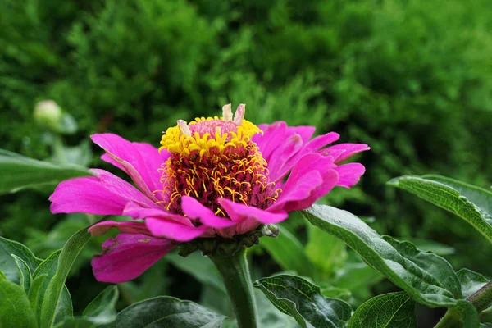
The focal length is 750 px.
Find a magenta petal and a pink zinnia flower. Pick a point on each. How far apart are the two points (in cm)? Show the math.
Magenta petal: at (128, 257), depth ~ 15.9 cm
Pink zinnia flower: at (202, 185), depth ~ 17.5 cm
Gap across the image ~ 2.1 cm
Depth gap = 17.5 - 15.9 = 1.6 cm
Straight-line distance = sqrt(gap across the image**2 + depth gap**2) = sqrt(2.1**2 + 1.6**2) = 2.6 cm
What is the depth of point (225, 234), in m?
0.157
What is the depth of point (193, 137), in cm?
17.4
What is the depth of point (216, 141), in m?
0.172
